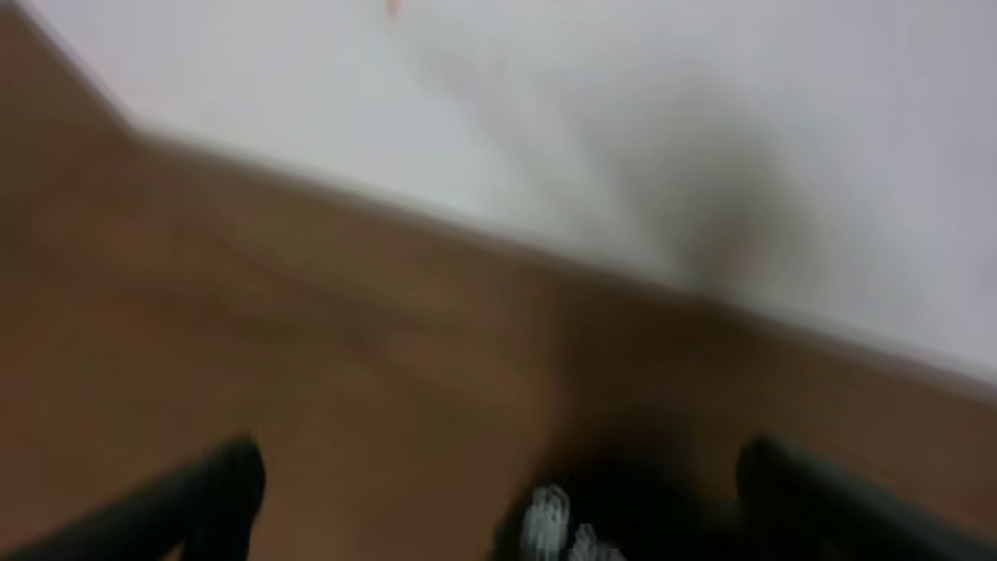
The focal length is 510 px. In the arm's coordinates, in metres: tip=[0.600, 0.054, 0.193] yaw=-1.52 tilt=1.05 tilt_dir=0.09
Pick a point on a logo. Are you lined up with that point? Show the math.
Logo: at (555, 527)
Going straight down, the gripper lands at: (526, 559)
Offset right in the image ≈ 0.016 m
Offset up in the image ≈ 0.014 m
Image right, in the arm's axes = (cos(yaw), sin(yaw)) = (cos(-1.52), sin(-1.52)) = (0.051, -0.999)
Image up, in the arm's axes = (-sin(yaw), cos(yaw)) = (0.999, 0.051)
Move = offset right × image right + offset up × image up = 0.016 × (0.051, -0.999) + 0.014 × (0.999, 0.051) = (0.015, -0.015) m
Goal = tip + move = (0.600, 0.054) + (0.015, -0.015) = (0.615, 0.039) m
Length of the move = √(0.015² + (-0.015)²) = 0.021 m
Lined up (within 0.02 m)? 0.021 ≥ 0.02, so no
